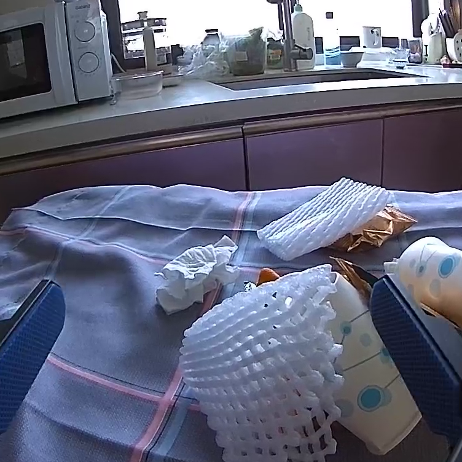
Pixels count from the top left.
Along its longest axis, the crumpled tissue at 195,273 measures 7.6 cm.
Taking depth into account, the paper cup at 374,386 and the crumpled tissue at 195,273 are 15.0 cm apart.
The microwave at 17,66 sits 75.0 cm from the camera.
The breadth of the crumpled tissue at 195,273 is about 3.5 cm.
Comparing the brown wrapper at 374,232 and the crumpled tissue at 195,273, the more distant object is the brown wrapper.
